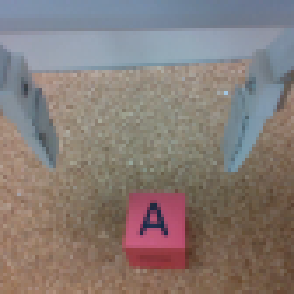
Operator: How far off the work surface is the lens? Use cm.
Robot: The camera is at 22.8 cm.
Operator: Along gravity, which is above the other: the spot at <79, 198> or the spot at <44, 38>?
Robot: It's the spot at <44, 38>.
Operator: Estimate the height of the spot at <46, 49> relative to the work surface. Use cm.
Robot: Its height is 1.6 cm.
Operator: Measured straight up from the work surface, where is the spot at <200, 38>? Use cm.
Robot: Its height is 1.7 cm.
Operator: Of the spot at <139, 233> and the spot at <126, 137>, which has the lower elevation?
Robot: The spot at <126, 137> is lower.
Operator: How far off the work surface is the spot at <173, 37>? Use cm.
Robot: Its height is 1.9 cm.
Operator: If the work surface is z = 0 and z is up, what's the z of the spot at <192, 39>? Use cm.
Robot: It's 1.6 cm up.
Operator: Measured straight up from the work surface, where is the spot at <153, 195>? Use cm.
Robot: Its height is 3.5 cm.
